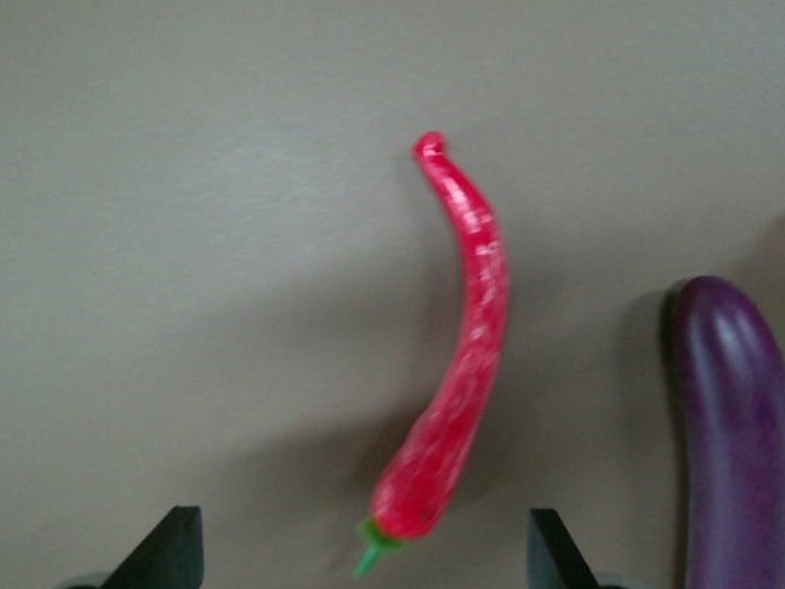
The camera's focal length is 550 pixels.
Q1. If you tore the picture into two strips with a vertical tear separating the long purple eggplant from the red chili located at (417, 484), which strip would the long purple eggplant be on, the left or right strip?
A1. Right.

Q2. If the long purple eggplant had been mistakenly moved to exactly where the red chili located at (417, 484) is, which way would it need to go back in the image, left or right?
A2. Right.

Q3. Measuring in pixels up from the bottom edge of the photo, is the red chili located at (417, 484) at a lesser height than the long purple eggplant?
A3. Yes.

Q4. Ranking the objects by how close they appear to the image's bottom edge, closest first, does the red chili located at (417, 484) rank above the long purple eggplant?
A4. Yes.

